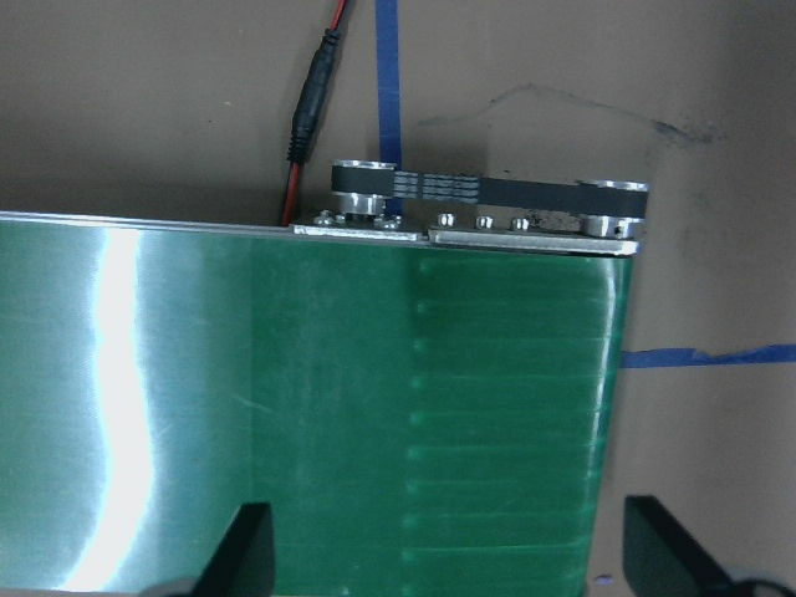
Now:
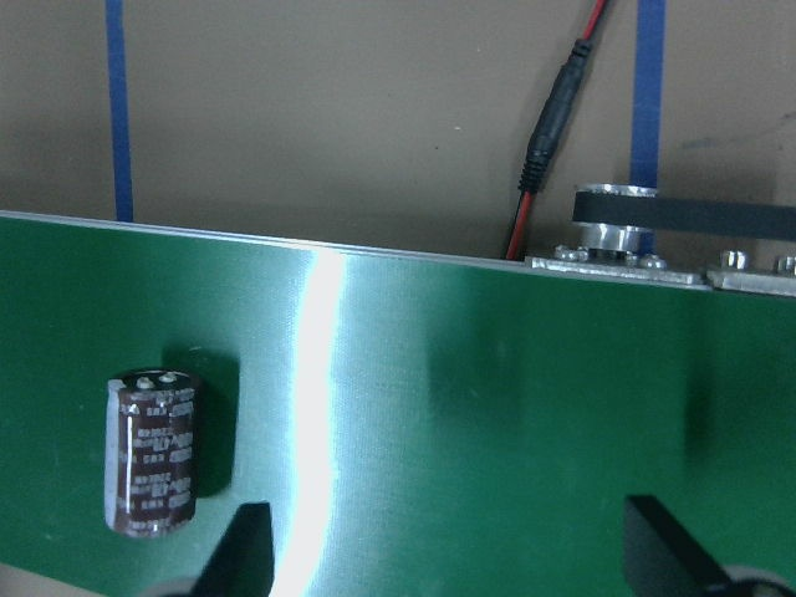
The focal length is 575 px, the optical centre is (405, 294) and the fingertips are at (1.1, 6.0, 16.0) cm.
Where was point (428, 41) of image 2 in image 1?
[193, 21]
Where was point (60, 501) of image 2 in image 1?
out of view
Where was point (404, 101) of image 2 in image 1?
[175, 77]
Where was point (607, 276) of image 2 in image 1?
[353, 238]
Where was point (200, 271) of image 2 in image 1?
[2, 253]
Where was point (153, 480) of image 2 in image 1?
out of view
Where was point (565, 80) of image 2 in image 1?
[318, 65]
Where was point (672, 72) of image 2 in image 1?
[406, 61]
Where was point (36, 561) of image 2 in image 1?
out of view
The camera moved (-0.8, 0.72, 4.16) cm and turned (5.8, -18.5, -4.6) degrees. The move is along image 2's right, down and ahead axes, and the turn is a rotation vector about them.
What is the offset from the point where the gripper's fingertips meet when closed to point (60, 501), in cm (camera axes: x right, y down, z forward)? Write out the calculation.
In image 1: out of view, so can't triangulate
Depth by eye ≈ 23.6 cm
Right of the camera ≈ -14.3 cm
Down from the camera ≈ 8.6 cm
From the fingertips = (right, down, depth) − fingertips = (-14.3, 8.6, 23.6) − (1.1, 6.0, 16.0) = (-15.4, 2.6, 7.6) cm
Between the fingers? no
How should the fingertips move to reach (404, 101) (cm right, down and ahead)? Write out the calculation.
In image 1: (175, 77)
Lens distortion: small
Corrected for the turn = (175, 77) rotated by (-5.8, 18.5, 4.6) degrees = (389, 144)
Parallax in y = 144 − 101 = 43 px
Pixels from centre = 144 − 294 = -150 px
Depth = (focal length × move down − pixels from centre × move ahead) ÷ parallax = (575 × 0.72 − (-150) × 4.16) ÷ 43 = (414 − (-624)) ÷ 43 = 1038 ÷ 43 = 24.1 cm
Right of the camera = (x − centre x) × depth ÷ focal length = (404 − 405) × 24.1 ÷ 575 = 0.0 cm
Down from the camera = (y − centre y) × depth ÷ focal length = (101 − 294) × 24.1 ÷ 575 = -8.1 cm
From the fingertips = (right, down, depth) − fingertips = (0.0, -8.1, 24.1) − (1.1, 6.0, 16.0) = (-1.1, -14.1, 8.1) cm
Between the fingers? no
